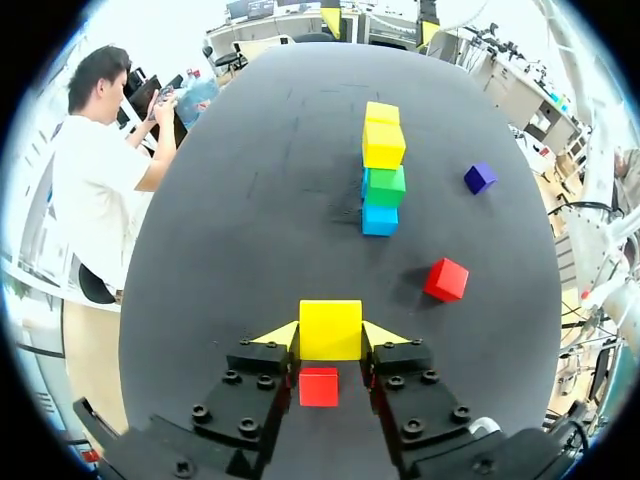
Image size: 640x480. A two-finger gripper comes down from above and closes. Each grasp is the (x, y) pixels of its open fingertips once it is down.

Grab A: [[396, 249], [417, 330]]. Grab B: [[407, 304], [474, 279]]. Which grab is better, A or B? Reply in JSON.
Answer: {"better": "B", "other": "misses"}

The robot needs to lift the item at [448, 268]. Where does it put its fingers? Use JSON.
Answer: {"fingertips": [[410, 263], [469, 301]]}

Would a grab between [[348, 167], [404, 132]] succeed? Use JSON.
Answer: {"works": true}

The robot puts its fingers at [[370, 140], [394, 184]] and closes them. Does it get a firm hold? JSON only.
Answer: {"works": false, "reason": "too_narrow"}

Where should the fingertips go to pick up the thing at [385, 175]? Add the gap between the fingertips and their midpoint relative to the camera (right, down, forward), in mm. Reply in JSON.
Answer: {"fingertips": [[350, 158], [411, 163]], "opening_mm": 57, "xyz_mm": [47, -76, 176]}

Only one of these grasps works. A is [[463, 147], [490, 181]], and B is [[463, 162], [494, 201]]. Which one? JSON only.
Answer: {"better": "B", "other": "slips"}

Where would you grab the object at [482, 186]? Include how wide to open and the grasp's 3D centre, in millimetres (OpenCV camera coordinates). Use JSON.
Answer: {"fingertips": [[463, 163], [491, 201]], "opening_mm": 68, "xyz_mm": [206, -87, 232]}

